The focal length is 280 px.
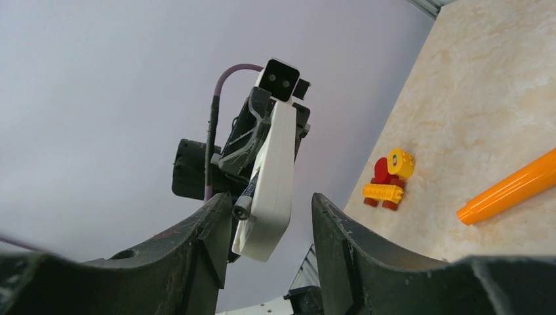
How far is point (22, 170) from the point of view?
0.614m

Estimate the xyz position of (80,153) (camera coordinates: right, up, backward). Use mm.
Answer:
(-447, 14, -634)

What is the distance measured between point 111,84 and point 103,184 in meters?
0.229

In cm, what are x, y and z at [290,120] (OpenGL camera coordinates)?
(1.0, 3.0, -22.0)

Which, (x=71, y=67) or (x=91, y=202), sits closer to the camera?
(x=71, y=67)

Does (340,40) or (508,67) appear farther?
(340,40)

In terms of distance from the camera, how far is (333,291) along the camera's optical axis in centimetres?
9.0

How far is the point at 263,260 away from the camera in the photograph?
0.146m

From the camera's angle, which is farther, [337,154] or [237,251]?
[337,154]

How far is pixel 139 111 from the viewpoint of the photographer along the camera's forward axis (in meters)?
0.651

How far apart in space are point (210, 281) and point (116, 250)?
2.335 ft

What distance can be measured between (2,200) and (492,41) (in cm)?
105.5

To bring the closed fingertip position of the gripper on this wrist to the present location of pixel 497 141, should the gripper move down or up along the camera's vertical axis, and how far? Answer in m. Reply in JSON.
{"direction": "up", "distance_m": 0.048}

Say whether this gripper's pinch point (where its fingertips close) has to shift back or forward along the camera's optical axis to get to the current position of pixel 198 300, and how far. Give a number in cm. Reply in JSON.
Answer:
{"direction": "back", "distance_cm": 6.6}

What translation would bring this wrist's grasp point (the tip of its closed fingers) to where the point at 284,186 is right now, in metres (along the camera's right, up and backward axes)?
(0.007, 0.006, -0.001)

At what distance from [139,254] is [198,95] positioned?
0.649 metres

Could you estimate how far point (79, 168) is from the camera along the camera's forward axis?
2.094 feet

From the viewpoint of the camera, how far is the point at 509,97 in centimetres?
44.4

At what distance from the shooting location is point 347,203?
28.64 inches

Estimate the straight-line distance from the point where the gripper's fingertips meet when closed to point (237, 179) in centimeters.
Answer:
14.2

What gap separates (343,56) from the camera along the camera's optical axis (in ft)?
2.439

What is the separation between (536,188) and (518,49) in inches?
10.59

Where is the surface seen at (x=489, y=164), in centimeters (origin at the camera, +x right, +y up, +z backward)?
(32.1, -0.8, -42.6)

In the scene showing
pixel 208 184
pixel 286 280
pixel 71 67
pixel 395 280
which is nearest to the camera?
pixel 395 280

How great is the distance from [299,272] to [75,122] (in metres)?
0.669

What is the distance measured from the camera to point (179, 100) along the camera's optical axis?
2.189 ft

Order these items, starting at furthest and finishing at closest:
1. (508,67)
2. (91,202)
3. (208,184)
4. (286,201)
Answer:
(91,202) → (508,67) → (208,184) → (286,201)
